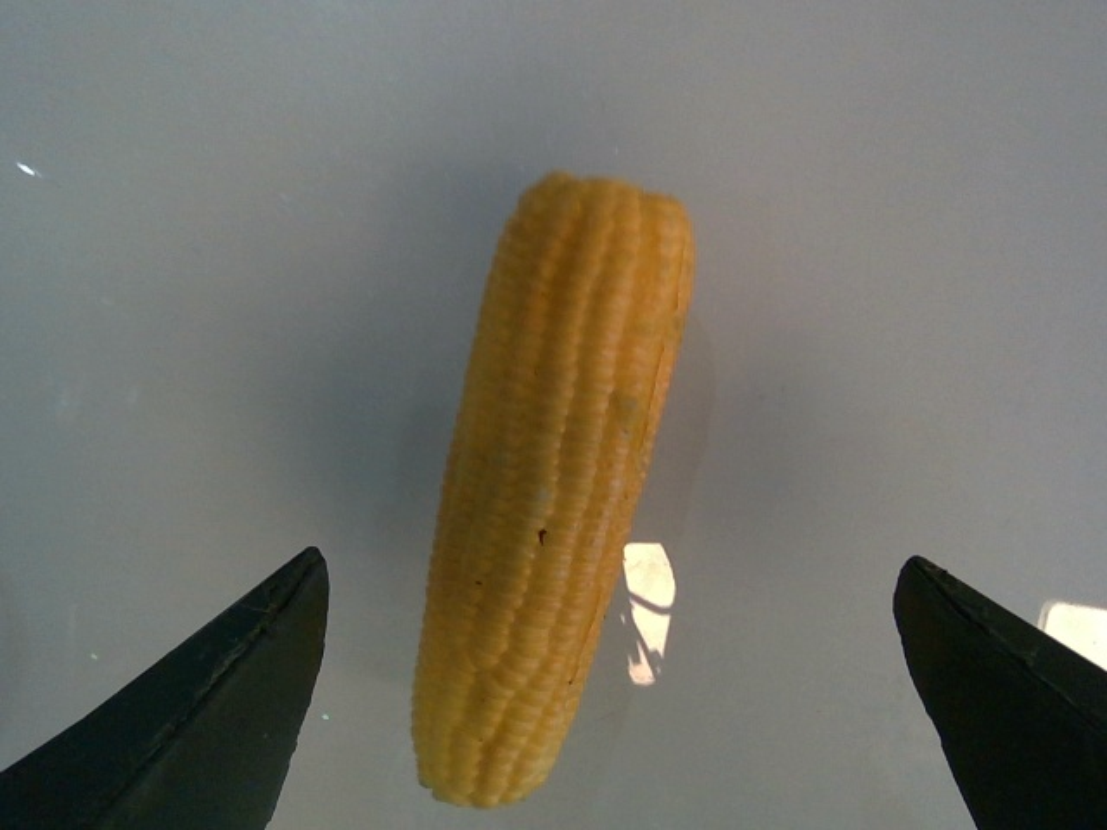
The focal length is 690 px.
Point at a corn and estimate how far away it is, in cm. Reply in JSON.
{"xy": [590, 280], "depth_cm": 15.0}
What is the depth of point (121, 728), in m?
0.066
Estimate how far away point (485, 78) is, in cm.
20.5
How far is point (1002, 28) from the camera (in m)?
0.208
